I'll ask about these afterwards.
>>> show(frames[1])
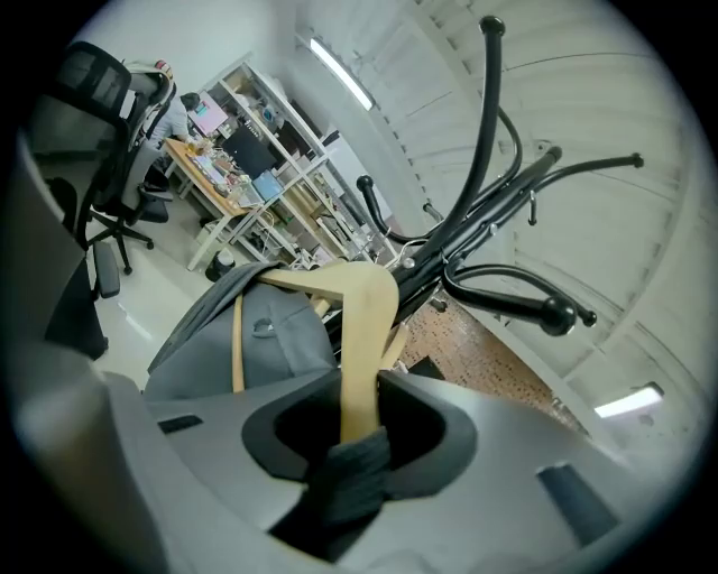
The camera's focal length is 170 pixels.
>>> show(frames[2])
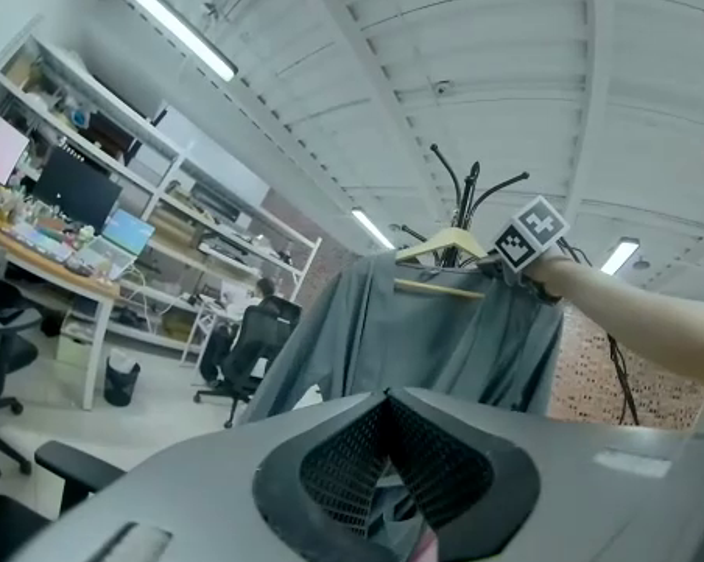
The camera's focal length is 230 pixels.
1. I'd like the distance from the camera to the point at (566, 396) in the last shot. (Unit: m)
2.3 m.
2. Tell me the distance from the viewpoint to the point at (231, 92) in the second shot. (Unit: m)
2.0 m.
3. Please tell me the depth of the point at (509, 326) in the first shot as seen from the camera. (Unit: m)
2.5 m.
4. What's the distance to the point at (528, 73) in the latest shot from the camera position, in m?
0.9 m.
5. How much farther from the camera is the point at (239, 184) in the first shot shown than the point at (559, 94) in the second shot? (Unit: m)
0.5 m.
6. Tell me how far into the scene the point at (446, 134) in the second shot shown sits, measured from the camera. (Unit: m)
1.7 m.
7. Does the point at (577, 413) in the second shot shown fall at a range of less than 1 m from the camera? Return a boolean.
False
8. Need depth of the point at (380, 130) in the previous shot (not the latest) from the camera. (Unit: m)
2.0 m.
